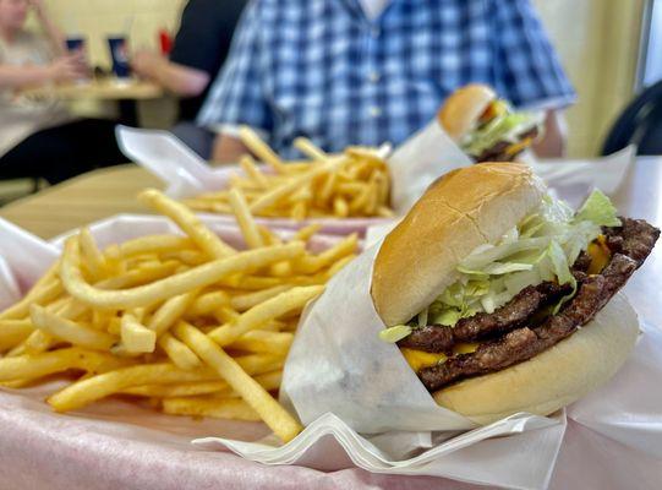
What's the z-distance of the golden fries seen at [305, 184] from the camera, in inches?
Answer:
Around 21.9 in.
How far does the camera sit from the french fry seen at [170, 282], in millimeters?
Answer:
Around 383 mm.
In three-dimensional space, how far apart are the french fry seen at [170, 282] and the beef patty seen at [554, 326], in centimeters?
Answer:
Around 16.0 cm.
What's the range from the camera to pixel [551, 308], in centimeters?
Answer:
Around 32.5 cm.
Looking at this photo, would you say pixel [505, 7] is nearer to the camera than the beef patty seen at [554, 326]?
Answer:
No.
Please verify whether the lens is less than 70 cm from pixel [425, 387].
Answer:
Yes.
